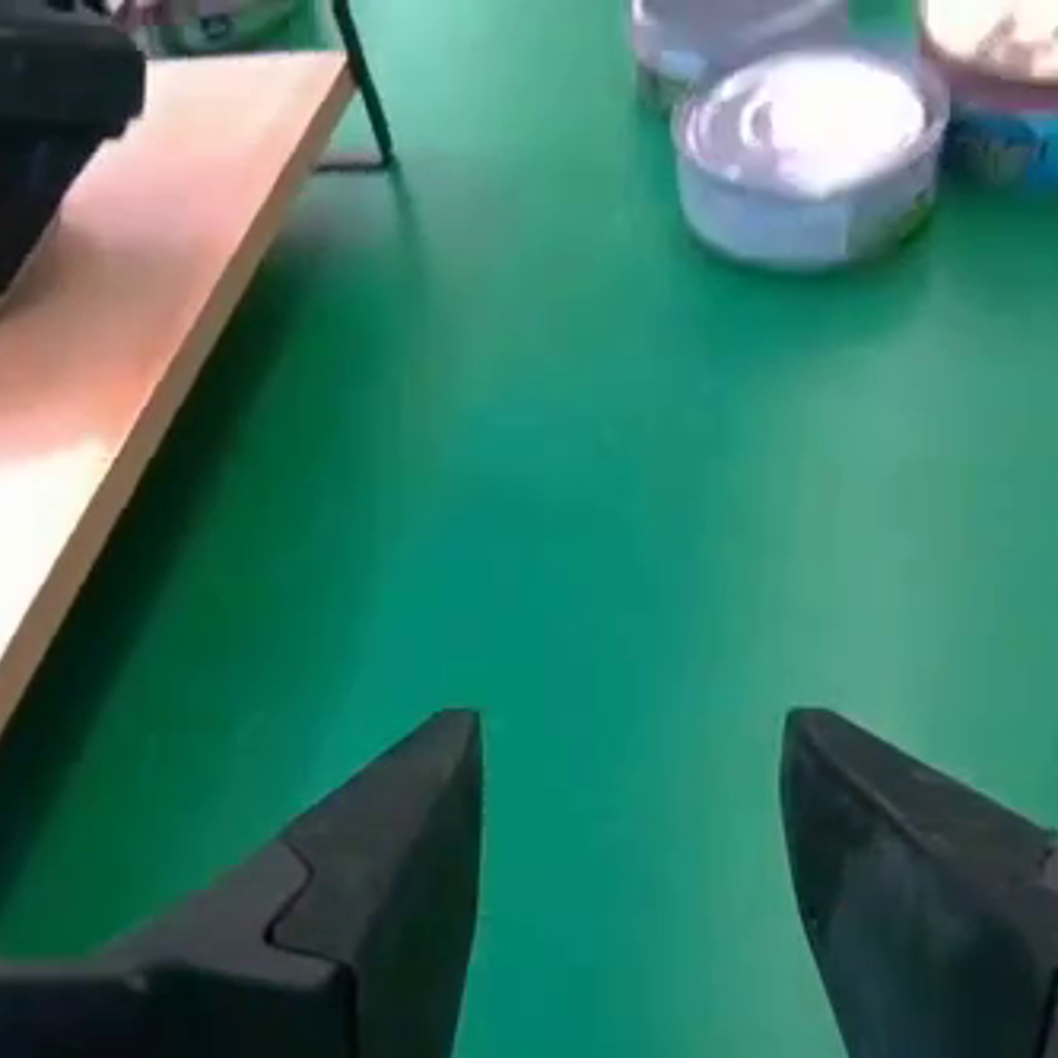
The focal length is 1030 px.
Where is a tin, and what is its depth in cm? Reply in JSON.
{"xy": [808, 131], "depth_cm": 31.7}
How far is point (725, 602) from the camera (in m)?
0.263
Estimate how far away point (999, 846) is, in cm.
7.3
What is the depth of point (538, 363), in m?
0.325
